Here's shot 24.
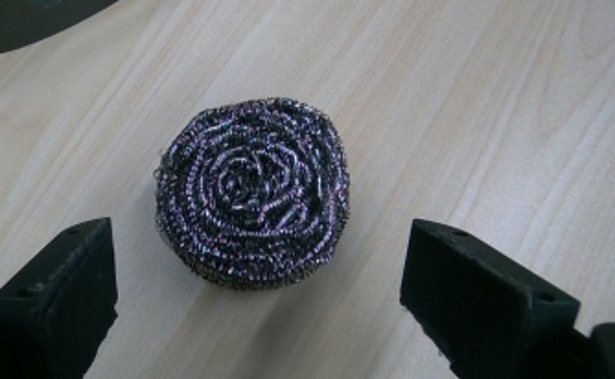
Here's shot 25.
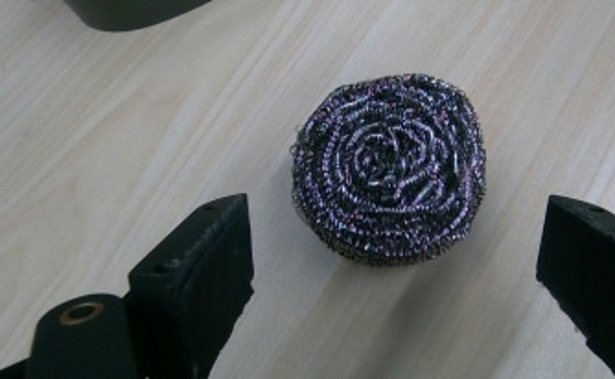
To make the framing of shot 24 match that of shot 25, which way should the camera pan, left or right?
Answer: left
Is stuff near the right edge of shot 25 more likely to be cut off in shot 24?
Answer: no
